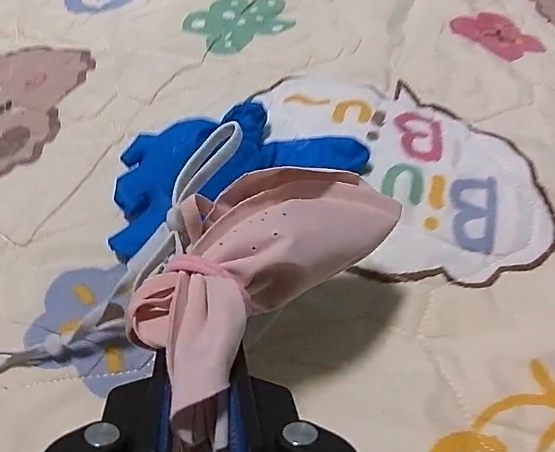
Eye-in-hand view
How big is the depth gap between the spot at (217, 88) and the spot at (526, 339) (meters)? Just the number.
0.124

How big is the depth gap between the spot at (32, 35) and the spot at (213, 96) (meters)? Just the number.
0.096

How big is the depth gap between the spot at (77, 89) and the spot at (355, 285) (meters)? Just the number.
0.109

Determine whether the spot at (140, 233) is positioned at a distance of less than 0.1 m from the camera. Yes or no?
No.

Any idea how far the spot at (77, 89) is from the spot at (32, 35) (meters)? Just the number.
0.159

